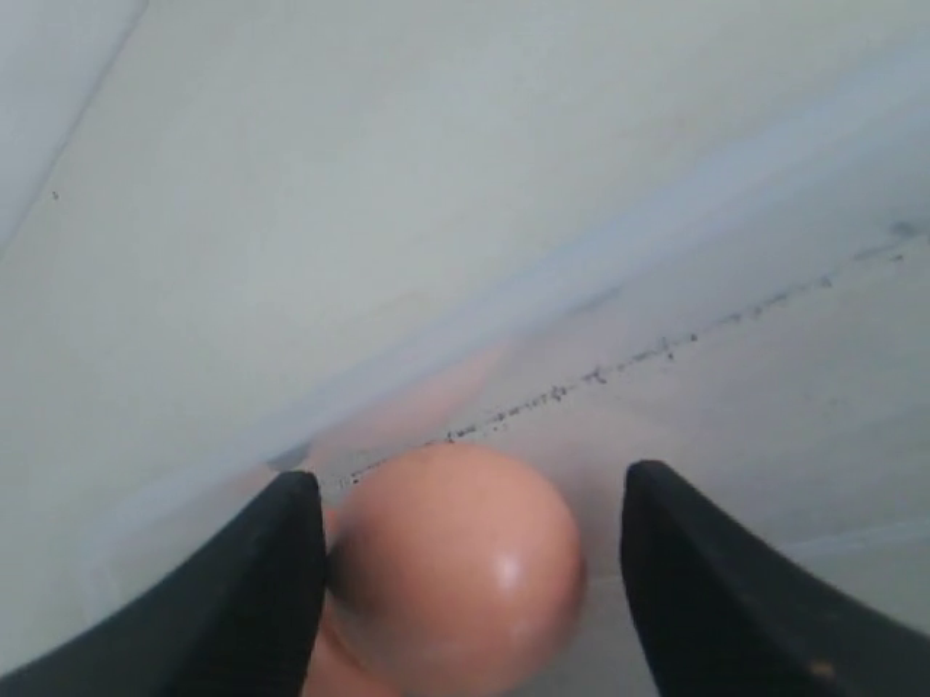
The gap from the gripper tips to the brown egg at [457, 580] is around 15 millimeters.
